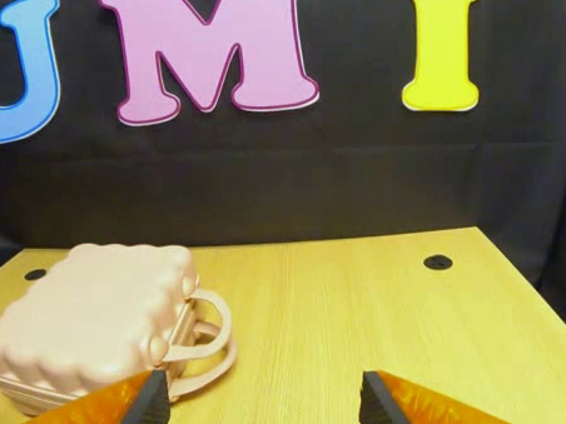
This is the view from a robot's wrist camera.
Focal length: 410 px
Point (267, 45) is at a depth of 0.611 m.
The segment joining point (267, 45) and point (6, 363) has a length of 0.647 m.
The real-world distance between point (282, 293) and point (400, 270) is approximately 0.224 m.
The segment joining point (416, 355) and point (312, 228) has a length of 0.399 m.
Weighing point (416, 355) against point (6, 363) for camera distance, the nearer is point (6, 363).
Of point (373, 317) and point (400, 270), the camera is farther from point (400, 270).
